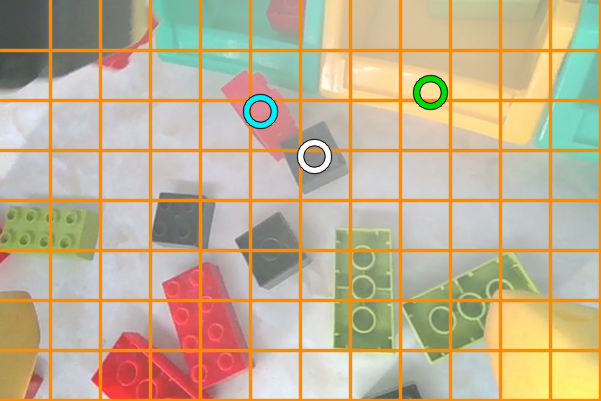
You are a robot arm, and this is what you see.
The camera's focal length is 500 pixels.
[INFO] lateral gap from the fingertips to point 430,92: Right 10 cm
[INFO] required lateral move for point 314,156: Right
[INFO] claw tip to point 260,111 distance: 19 cm
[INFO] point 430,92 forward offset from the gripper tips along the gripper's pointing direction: 19 cm
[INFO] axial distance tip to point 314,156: 19 cm
